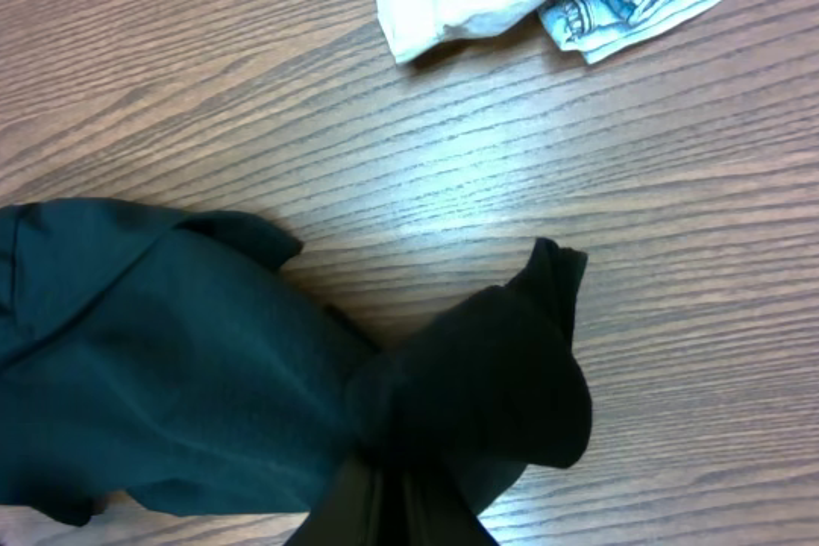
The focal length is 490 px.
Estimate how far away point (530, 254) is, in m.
0.277
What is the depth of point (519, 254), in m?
0.278
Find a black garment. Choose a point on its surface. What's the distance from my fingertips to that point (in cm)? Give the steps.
Where the fingertips would meet: at (390, 451), depth ≈ 9.5 cm
Black garment: at (128, 364), depth ≈ 29.7 cm
Forward = object depth - fingertip depth = 29.7 - 9.5 = 20.2 cm
Right of the fingertips ≈ -16.0 cm
Down from the fingertips ≈ 2.2 cm
Total distance = sqrt(forward^2 + right^2 + down^2) = sqrt(20.2^2 + (-16.0)^2 + 2.2^2) = 25.9 cm
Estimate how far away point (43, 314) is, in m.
0.312
